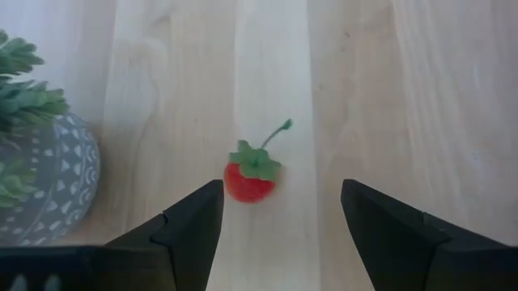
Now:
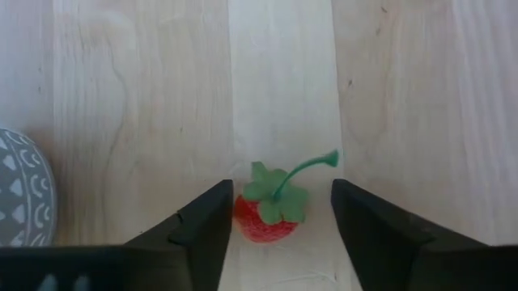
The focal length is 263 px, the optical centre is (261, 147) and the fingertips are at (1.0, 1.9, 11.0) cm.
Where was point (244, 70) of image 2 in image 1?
[242, 78]
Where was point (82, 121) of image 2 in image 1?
[124, 114]
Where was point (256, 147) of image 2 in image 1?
[249, 132]
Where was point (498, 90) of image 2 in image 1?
[430, 92]
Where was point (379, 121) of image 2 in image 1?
[341, 115]
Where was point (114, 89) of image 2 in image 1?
[149, 92]
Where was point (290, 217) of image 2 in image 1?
[264, 176]
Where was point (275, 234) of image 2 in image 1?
[255, 193]
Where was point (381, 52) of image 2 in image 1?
[344, 64]
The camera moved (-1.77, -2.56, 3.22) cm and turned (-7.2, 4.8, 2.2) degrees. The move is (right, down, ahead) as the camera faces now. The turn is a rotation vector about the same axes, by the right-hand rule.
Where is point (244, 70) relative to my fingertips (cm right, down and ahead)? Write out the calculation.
Same point in image 1: (242, 78)
Lens distortion: small
Corrected for the turn = (242, 78) rotated by (7.2, -4.8, -2.2) degrees = (215, 42)
Parallax in x = 215 - 244 = -29 px
Pixels from centre = 215 - 261 = -46 px
Depth = (focal length × move right - pixels from centre × move ahead) / parallax = (263 × (-1.77) - (-46) × 3.22) / (-29) = (-465.51 - (-148.12)) / (-29) = -317.39 / (-29) = 10.9 cm
Right of the camera = (x - centre x) × depth / focal length = (244 - 261) × 10.9 / 263 = -0.7 cm
Down from the camera = (y - centre y) × depth / focal length = (70 - 147) × 10.9 / 263 = -3.2 cm
From the fingertips = (right, down, depth) - fingertips = (-0.7, -3.2, 10.9) - (1.0, 1.9, 11.0) = (-1.7, -5.1, -0.1) cm
Is that point where the fingertips would close? no
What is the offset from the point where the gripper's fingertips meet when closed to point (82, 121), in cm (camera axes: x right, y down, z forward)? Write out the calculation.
Same point in image 1: (124, 114)
Lens distortion: small
Corrected for the turn = (124, 114) rotated by (7.2, -4.8, -2.2) degrees = (89, 83)
Parallax in y = 83 - 121 = -38 px
Pixels from centre = 83 - 147 = -64 px
Depth = (focal length × move down - pixels from centre × move ahead) / parallax = (263 × (-2.56) - (-64) × 3.22) / (-38) = (-673.28 - (-206.08)) / (-38) = -467.2 / (-38) = 12.3 cm
Right of the camera = (x - centre x) × depth / focal length = (82 - 261) × 12.3 / 263 = -8.4 cm
Down from the camera = (y - centre y) × depth / focal length = (121 - 147) × 12.3 / 263 = -1.2 cm
From the fingertips = (right, down, depth) - fingertips = (-8.4, -1.2, 12.3) - (1.0, 1.9, 11.0) = (-9.4, -3.1, 1.3) cm
Is that point where the fingertips would close? no
